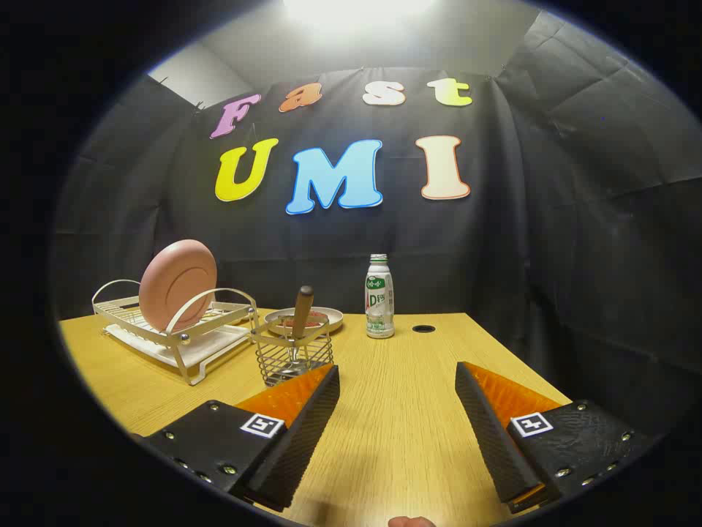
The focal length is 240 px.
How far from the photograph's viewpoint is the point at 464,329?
1.593 feet

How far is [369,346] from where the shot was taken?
0.43m

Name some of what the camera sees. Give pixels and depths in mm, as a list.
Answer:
- square black-and-white marker [262,425]: 66 mm
- bottle [379,296]: 468 mm

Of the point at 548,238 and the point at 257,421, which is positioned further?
the point at 548,238

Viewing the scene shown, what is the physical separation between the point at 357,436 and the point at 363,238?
0.64 meters

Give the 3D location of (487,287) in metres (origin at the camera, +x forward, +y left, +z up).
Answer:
(0.651, -0.417, -0.083)

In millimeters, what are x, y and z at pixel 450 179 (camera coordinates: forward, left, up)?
(686, -307, 318)

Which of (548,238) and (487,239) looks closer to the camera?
(548,238)

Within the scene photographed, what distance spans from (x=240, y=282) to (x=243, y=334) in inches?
17.58

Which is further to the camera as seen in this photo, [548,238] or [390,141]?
[390,141]

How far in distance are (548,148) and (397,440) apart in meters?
0.87

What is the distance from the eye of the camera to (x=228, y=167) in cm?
88.3

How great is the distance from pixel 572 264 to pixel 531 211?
10.39 inches

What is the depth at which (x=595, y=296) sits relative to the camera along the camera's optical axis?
0.32m

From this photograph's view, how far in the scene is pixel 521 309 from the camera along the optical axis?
0.62 metres

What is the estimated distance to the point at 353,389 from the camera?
0.27m

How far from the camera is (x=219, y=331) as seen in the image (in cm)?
46.7

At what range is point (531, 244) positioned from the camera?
0.60 meters
